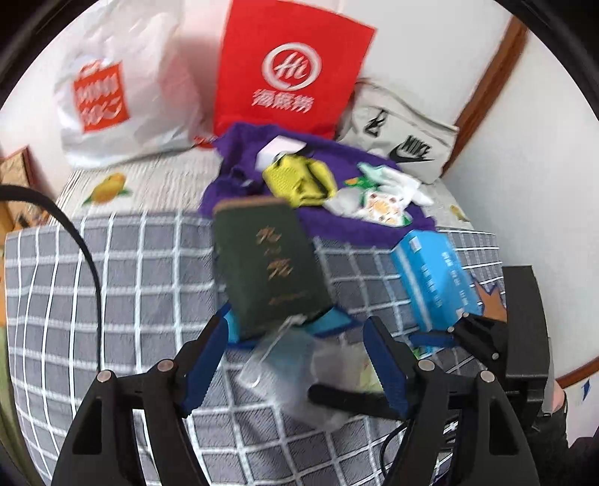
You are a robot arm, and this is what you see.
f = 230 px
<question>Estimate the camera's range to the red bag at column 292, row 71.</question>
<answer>267 mm.</answer>
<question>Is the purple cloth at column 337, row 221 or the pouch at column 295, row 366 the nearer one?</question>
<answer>The pouch.</answer>
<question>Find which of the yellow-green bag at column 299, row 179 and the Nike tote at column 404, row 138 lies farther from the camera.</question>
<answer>The Nike tote.</answer>
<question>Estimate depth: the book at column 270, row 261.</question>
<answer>181 mm.</answer>
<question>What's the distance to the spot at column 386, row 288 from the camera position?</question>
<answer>279 mm.</answer>
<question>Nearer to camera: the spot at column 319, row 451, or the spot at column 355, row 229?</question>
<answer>The spot at column 319, row 451.</answer>
